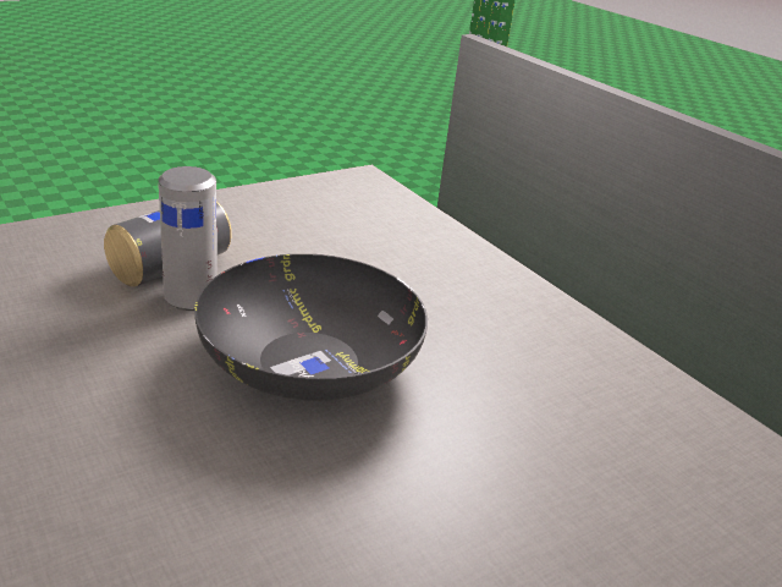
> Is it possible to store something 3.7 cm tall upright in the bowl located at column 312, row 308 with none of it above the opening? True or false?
true
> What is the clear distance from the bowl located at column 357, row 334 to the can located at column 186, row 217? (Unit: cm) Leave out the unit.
3.1
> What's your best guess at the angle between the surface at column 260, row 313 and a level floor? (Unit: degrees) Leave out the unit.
30
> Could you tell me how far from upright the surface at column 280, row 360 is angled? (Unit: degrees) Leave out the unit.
90
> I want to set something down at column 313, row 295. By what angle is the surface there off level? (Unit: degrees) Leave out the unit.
38
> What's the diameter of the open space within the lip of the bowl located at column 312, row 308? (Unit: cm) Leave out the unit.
20.0
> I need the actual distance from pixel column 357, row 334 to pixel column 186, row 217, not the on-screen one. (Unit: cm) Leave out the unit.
19.4
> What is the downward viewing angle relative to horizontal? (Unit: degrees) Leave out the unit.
30
